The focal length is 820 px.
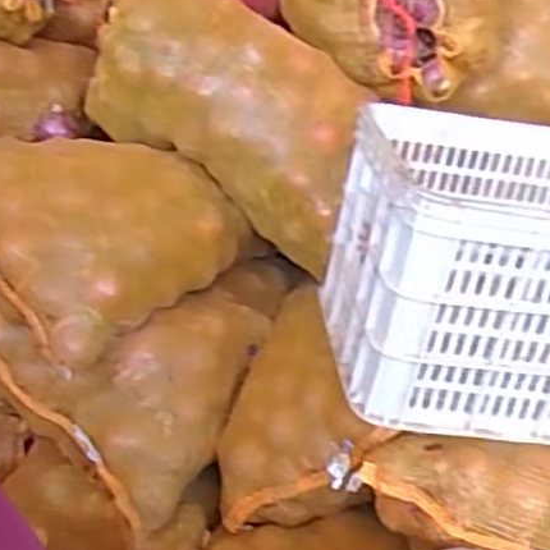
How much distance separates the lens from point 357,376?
37.10 inches

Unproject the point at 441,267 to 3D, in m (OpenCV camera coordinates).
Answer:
(0.171, -0.007, 0.853)

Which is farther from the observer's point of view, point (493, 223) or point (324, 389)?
point (324, 389)

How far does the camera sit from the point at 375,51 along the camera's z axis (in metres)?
1.325

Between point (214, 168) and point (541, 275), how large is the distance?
2.049 feet

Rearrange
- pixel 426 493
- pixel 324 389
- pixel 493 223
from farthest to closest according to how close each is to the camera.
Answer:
pixel 324 389, pixel 426 493, pixel 493 223

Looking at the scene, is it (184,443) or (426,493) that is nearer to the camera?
(426,493)

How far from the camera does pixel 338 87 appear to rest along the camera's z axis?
1.353m

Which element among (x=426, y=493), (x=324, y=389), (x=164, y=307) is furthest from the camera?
(x=164, y=307)

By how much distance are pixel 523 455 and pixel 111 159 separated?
0.736 meters

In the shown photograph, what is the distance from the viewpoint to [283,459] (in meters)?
1.104

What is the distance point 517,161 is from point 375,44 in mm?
316

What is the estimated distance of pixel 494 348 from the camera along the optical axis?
2.955 ft

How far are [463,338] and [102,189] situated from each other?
0.585m

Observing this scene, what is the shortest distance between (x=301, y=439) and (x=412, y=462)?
0.166m

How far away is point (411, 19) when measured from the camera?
129.9 cm

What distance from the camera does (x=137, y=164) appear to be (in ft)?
4.213

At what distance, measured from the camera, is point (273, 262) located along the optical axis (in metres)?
1.582

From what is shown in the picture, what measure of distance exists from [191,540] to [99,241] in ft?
1.497

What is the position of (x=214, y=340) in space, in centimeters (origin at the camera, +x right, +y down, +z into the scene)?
(-9.4, 10.2, 125.7)

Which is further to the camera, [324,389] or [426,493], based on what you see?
[324,389]

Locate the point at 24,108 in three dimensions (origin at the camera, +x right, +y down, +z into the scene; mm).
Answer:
(-439, -293, 1427)

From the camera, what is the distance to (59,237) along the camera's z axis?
3.770 feet
